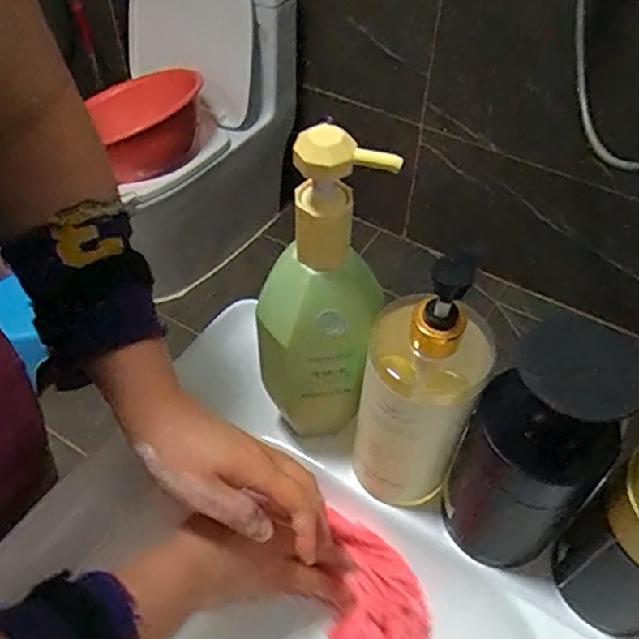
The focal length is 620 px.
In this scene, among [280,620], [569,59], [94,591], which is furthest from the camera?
[569,59]

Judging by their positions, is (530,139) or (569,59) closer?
(569,59)

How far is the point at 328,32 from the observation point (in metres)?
1.579

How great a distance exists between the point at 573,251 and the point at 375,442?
1150mm

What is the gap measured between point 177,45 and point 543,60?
0.846 meters

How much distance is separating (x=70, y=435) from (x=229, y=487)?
32.5cm

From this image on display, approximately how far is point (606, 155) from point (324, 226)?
0.888 meters

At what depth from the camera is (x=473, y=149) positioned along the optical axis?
4.916 ft

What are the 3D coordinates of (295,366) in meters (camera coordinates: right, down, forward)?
(-0.016, 0.032, 0.428)

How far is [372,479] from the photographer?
1.541 feet

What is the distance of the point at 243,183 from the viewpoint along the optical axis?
6.430 ft

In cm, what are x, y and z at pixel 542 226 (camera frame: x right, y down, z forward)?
(53.0, -22.1, 148.7)

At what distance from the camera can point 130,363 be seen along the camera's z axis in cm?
39.8

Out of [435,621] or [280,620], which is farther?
[280,620]

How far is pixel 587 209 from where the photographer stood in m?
1.398

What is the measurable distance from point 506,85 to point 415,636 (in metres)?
1.215

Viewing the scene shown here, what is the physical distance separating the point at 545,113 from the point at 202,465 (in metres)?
1.166

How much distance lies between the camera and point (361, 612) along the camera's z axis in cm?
47.5

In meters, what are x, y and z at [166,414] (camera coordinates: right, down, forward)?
(-0.096, 0.060, 0.394)

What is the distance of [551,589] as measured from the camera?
0.439m

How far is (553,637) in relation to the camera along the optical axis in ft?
1.432

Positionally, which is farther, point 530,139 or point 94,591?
point 530,139

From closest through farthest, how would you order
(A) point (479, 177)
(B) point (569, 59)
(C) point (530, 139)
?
(B) point (569, 59)
(C) point (530, 139)
(A) point (479, 177)
